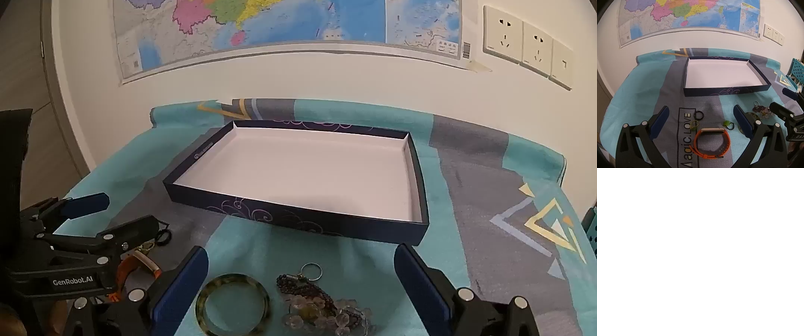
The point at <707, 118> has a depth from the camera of 160 millimetres.
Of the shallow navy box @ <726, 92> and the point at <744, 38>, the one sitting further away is the point at <744, 38>.
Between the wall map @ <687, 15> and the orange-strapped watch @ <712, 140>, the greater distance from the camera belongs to the wall map.
